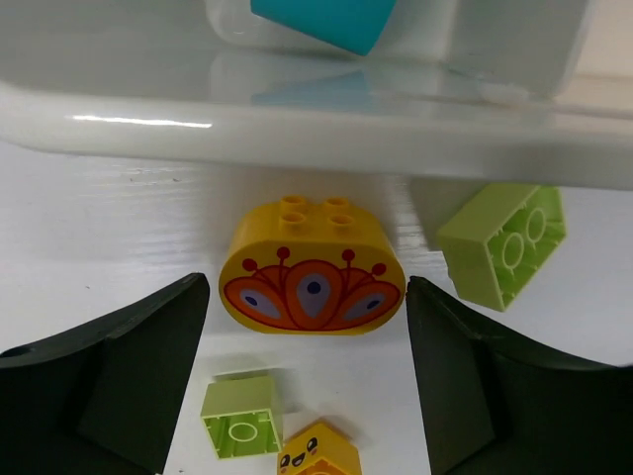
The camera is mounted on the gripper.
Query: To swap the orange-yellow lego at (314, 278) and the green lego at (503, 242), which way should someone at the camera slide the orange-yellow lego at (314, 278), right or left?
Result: right
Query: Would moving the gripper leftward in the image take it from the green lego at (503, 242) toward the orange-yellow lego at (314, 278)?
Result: yes
